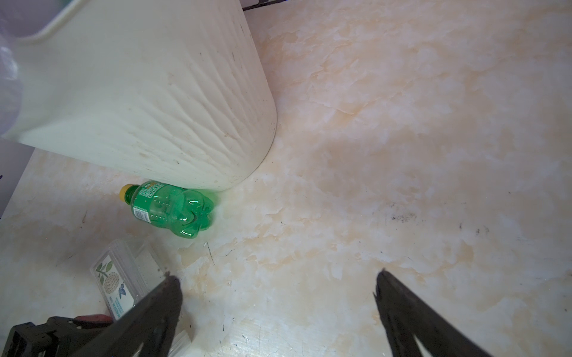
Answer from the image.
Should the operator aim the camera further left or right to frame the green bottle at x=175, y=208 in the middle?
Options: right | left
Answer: left
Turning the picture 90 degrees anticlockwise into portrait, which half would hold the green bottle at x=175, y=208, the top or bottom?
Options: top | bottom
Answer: bottom
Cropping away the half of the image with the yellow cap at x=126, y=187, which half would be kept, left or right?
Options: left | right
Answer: right
